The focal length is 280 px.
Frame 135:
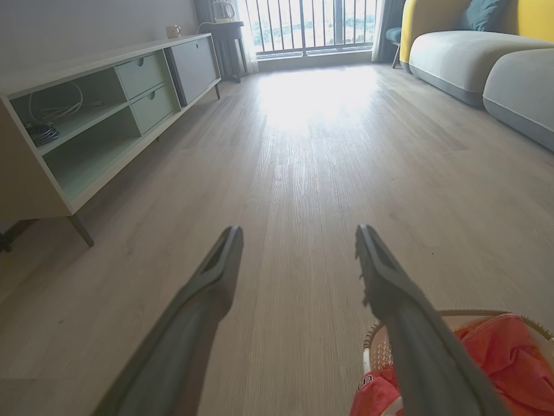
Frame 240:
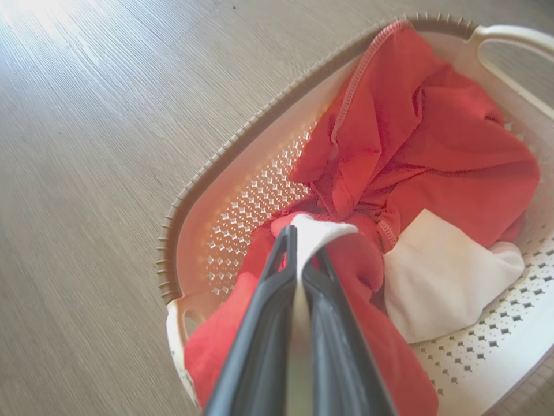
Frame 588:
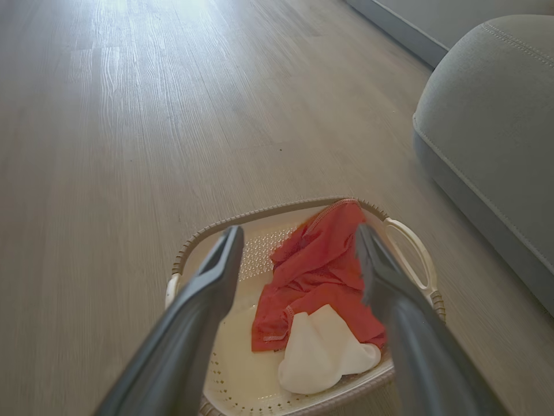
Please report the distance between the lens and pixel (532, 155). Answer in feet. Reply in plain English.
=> Depth: 1.2 ft.
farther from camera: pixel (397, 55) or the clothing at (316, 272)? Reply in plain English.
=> Pixel (397, 55) is the farther one.
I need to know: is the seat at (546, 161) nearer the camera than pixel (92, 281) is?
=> yes
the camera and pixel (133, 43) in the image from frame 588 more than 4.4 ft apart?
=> no
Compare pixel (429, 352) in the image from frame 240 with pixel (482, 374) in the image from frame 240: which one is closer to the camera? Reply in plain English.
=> The nearer one is pixel (482, 374) in the image from frame 240.
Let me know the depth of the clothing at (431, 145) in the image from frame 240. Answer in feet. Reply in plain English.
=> Roughly 0.8 ft from the viewpoint.
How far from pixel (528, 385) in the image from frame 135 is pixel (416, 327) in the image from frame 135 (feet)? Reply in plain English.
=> roughly 1.7 ft
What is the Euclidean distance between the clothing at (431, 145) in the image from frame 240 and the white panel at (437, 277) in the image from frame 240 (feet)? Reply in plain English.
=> My estimate is 0.4 ft.
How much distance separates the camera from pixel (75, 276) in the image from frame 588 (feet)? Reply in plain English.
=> 1.6 ft.
